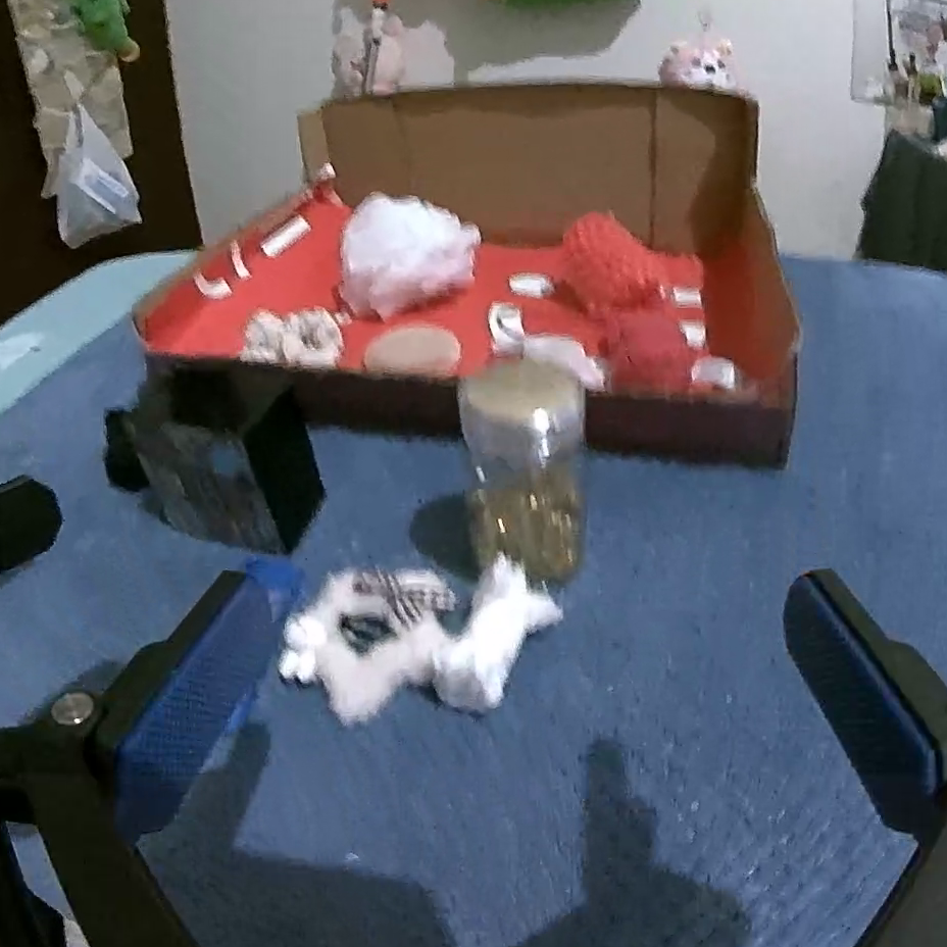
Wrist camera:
> In a depth image where larger numbers mean farther from the camera, which would have the larger value, the metal lid or the dark red plush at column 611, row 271?
the dark red plush
> If a function returns true when its first argument is farther from the camera, does `check(the dark red plush, the metal lid)` return true?
yes
